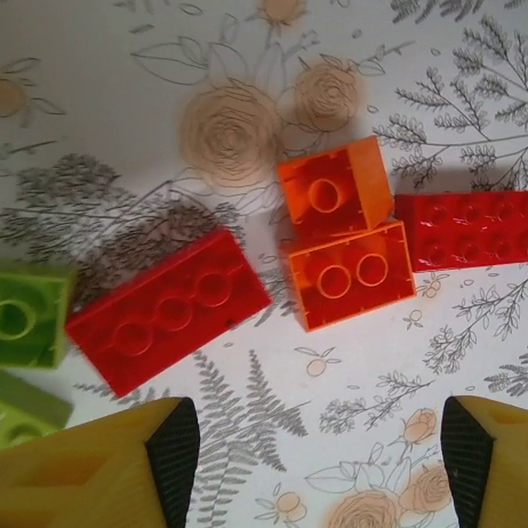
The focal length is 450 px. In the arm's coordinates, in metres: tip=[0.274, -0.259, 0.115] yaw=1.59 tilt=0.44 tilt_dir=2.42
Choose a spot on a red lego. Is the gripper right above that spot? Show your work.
Red lego: at (205, 290)
Where the gripper would land: (258, 323)
Gap right in the picture ≈ -0.018 m
Gap up in the picture ≈ 0.014 m
Picture right, in the arm's axes = (cos(yaw), sin(yaw)) = (cos(1.59), sin(1.59)) = (-0.019, 1.000)
Picture up, in the arm's axes = (-sin(yaw), cos(yaw)) = (-1.000, -0.019)
Move = gap right · picture right + gap up · picture up = -0.018 · (-0.019, 1.000) + 0.014 · (-1.000, -0.019) = (-0.014, -0.018) m
New position = tip + move = (0.274, -0.259) + (-0.014, -0.018) = (0.260, -0.277) m
Distance to move = √((-0.014)² + (-0.018)²) = 0.023 m
Lined up (within 0.02 m)? 0.023 ≥ 0.02, so no
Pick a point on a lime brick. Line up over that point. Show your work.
Lime brick: at (8, 304)
Where the gripper would land: (258, 323)
Gap right in the picture ≈ -0.080 m
Gap up in the picture ≈ 0.015 m
Picture right, in the arm's axes = (cos(yaw), sin(yaw)) = (cos(1.59), sin(1.59)) = (-0.019, 1.000)
Picture up, in the arm's axes = (-sin(yaw), cos(yaw)) = (-1.000, -0.019)
Move = gap right · picture right + gap up · picture up = -0.080 · (-0.019, 1.000) + 0.015 · (-1.000, -0.019) = (-0.013, -0.080) m
New position = tip + move = (0.274, -0.259) + (-0.013, -0.080) = (0.261, -0.339) m
Distance to move = √((-0.013)² + (-0.080)²) = 0.081 m
Lined up before the move (within 0.02 m)? 0.081 ≥ 0.02, so no
